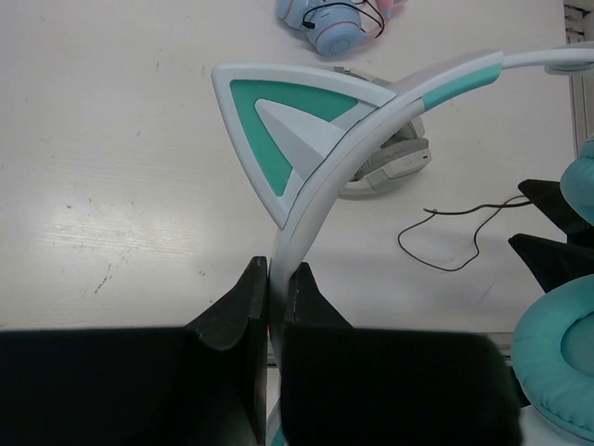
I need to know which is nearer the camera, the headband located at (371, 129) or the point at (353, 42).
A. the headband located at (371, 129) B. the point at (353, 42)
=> A. the headband located at (371, 129)
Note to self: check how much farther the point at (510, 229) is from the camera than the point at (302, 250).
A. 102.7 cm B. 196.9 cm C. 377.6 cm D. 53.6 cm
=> D. 53.6 cm
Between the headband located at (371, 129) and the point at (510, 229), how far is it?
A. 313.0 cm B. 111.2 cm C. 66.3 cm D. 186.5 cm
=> C. 66.3 cm
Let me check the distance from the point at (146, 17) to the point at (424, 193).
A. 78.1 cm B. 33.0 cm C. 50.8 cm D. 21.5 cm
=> C. 50.8 cm
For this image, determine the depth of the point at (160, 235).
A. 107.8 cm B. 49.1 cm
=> B. 49.1 cm
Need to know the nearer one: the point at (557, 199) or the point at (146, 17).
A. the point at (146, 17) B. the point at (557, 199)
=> B. the point at (557, 199)
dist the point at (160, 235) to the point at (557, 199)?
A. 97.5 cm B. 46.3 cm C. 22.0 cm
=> B. 46.3 cm
